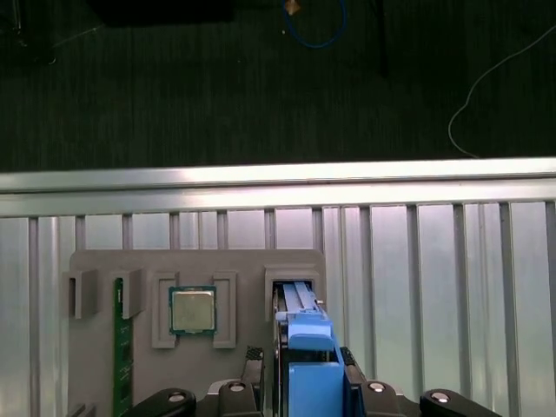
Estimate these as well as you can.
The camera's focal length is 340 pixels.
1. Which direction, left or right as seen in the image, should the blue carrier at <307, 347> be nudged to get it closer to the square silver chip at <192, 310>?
Left
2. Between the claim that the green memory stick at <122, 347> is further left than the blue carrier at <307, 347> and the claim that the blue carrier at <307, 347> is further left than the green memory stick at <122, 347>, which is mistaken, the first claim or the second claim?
The second claim
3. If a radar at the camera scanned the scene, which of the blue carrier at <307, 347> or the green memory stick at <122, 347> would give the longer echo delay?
The green memory stick
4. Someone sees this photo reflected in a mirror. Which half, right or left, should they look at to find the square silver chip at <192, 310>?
Right
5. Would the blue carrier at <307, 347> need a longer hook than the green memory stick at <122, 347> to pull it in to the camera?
No
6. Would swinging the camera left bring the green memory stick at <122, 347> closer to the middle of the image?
Yes
